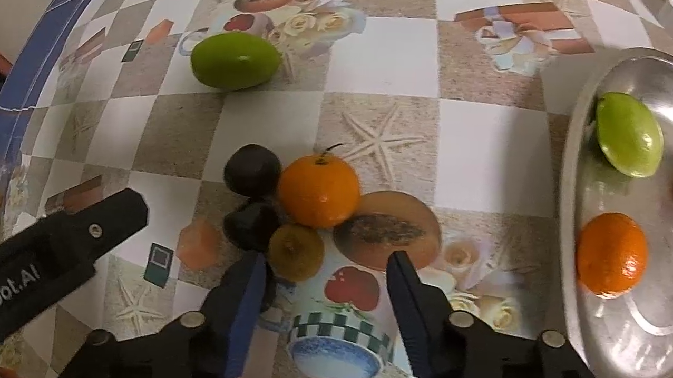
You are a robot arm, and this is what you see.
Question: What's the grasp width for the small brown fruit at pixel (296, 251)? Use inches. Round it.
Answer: 1 inch.

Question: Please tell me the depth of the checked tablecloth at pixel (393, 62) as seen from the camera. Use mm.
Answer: 183 millimetres.

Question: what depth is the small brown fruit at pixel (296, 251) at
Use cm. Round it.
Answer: 14 centimetres.

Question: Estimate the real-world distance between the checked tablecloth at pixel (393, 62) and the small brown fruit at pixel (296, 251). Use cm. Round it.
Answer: 12 centimetres.

